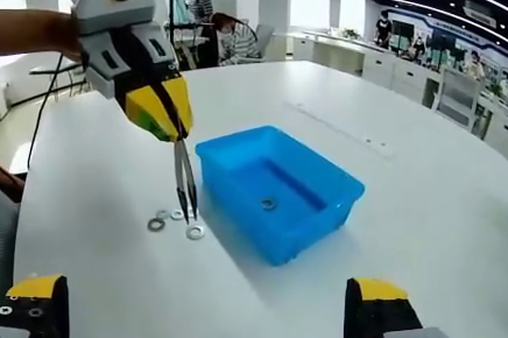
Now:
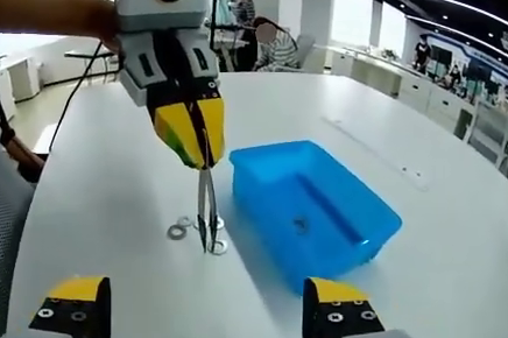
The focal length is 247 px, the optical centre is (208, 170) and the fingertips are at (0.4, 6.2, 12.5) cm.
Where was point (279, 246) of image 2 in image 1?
[251, 225]
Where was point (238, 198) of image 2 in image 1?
[208, 187]
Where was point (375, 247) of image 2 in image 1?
[343, 214]
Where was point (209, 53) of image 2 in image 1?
[165, 42]
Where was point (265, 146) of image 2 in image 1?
[228, 135]
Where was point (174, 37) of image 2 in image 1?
[130, 32]
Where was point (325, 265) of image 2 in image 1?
[295, 235]
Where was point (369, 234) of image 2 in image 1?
[334, 202]
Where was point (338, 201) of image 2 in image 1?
[303, 177]
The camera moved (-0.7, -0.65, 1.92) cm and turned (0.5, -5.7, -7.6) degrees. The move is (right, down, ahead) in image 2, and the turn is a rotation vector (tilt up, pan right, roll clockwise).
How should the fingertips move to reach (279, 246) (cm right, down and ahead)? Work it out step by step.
Same point in image 1: (251, 225)
Lens distortion: too large to triangulate
Depth by eye: about 19.9 cm
Right of the camera: about 6.0 cm
Down from the camera: about 6.5 cm
From the fingertips = (right, down, depth) - fingertips = (6.0, 6.5, 19.9) - (0.4, 6.2, 12.5) = (5.6, 0.3, 7.4) cm
Is that point where the fingertips would close? no
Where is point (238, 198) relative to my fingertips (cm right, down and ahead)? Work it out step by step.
Same point in image 1: (208, 187)
Lens distortion: small
Without the rotation = (208, 187) rotated by (-0.5, 5.7, 7.6) degrees = (230, 191)
Shift in x = 230 - 238 = -8 px, too small to triangulate
Depth by eye: about 27.7 cm
Right of the camera = (x - centre x) * depth / focal length = (238 - 208) * 27.7 / 247 = 3.4 cm
Down from the camera = (y - centre y) * depth / focal length = (198 - 170) * 27.7 / 247 = 3.1 cm
From the fingertips = (right, down, depth) - fingertips = (3.4, 3.1, 27.7) - (0.4, 6.2, 12.5) = (3.0, -3.1, 15.2) cm
Is that point where the fingertips would close? no
